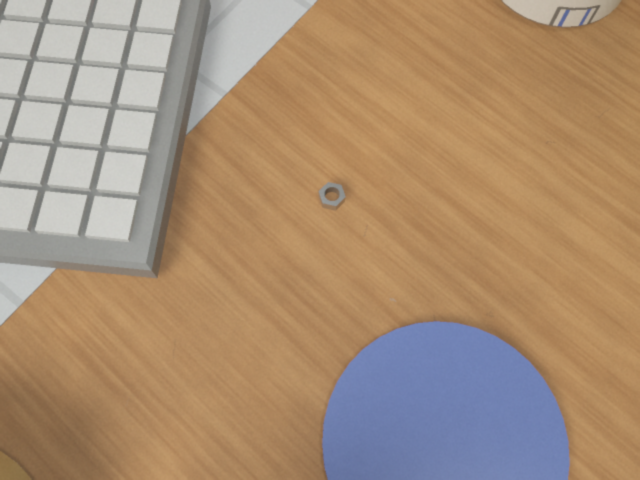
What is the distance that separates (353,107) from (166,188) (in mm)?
88

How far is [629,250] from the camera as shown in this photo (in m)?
0.26

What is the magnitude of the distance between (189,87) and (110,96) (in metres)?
0.03

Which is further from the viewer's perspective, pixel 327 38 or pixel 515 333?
pixel 327 38

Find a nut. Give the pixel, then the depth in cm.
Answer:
(334,189), 26.3 cm

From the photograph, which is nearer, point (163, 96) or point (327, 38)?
point (163, 96)

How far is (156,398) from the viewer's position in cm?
23.6

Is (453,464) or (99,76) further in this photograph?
(99,76)

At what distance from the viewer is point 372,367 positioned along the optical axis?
0.24m

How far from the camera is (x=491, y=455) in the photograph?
0.744 feet

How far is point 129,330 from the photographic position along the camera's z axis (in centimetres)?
24.5

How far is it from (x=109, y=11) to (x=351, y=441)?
20.2 centimetres

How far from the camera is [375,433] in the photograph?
0.23 meters

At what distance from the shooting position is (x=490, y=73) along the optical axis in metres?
0.29

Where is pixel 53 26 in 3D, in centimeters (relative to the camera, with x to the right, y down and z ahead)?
(-11.2, -9.0, 27.2)

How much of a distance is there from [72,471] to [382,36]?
21.9 cm

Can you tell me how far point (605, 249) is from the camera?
25.8cm

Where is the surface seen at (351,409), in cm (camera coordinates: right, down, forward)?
(1.1, 6.1, 23.2)
